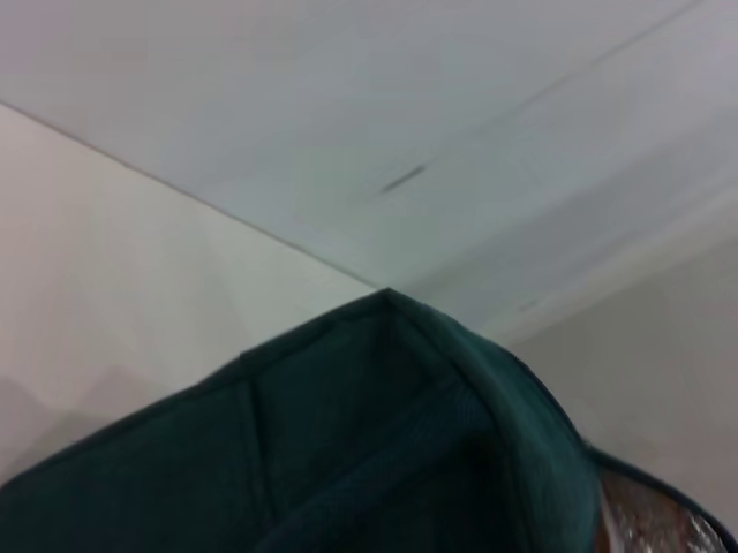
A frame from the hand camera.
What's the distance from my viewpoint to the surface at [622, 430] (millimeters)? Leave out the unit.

1304

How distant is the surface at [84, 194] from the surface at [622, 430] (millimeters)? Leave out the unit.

1156

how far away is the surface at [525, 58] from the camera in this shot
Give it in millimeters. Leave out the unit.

506

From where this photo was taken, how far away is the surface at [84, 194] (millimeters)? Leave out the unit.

393

